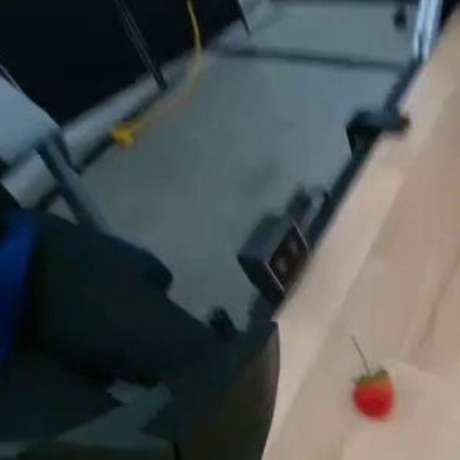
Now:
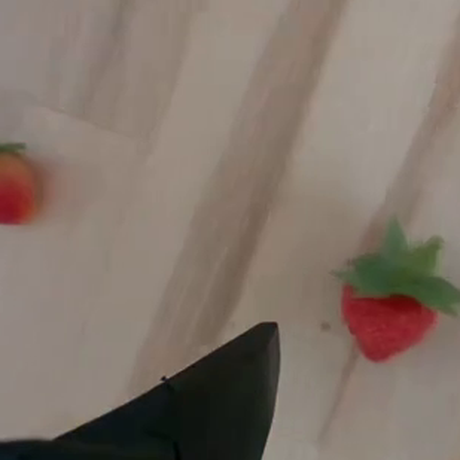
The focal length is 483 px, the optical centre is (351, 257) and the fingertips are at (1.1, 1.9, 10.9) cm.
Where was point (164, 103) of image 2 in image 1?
[455, 356]
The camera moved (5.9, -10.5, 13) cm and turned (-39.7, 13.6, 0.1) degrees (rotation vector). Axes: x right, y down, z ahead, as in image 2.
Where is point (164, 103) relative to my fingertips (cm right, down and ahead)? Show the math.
Same point in image 1: (455, 356)
Lens distortion: small
With the camera's turn undone = (455, 356) rotated by (39.7, -13.6, -0.1) degrees = (339, -1)
Disparity in x = 339 - 164 = 175 px
Pixels from centre = 339 - 351 = -12 px
Depth = (focal length * move right - pixels from centre * move ahead) / disparity = (483 * 5.9 - (-12) * 13) / 175 = (2849.7 - (-156)) / 175 = 3005.7 / 175 = 17.2 cm
Right of the camera = (x - centre x) * depth / focal length = (164 - 351) * 17.2 / 483 = -6.7 cm
Down from the camera = (y - centre y) * depth / focal length = (103 - 257) * 17.2 / 483 = -5.5 cm
Offset = (right, down, depth) - fingertips = (-6.7, -5.5, 17.2) - (1.1, 1.9, 10.9) = (-7.8, -7.4, 6.3) cm
Would the fingertips close on that exact spot? no
